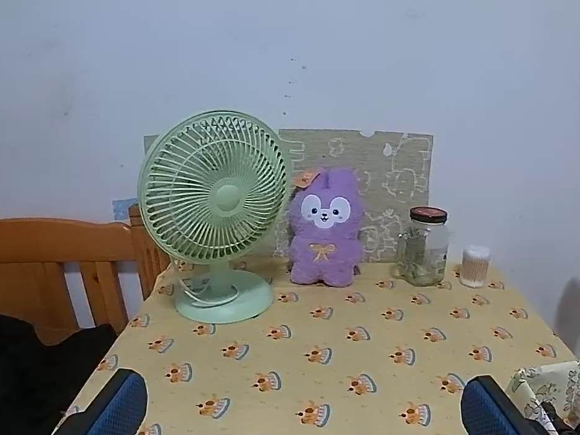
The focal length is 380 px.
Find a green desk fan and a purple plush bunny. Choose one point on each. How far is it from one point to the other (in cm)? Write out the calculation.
Green desk fan: at (213, 179), depth ~ 47.8 cm
Purple plush bunny: at (326, 213), depth ~ 69.8 cm
Offset across the image ~ 16.2 cm
Depth offset = 69.8 - 47.8 = 22.0 cm
Total distance = sqrt(offset across the image**2 + depth offset**2) = sqrt(16.2**2 + 22.0**2) = 27.3 cm
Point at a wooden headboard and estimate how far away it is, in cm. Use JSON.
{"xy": [14, 263], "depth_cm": 78.7}
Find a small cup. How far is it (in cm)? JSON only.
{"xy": [474, 271], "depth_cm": 70.2}
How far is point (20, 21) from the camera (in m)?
0.58
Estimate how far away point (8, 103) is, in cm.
65.9
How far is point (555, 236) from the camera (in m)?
0.80
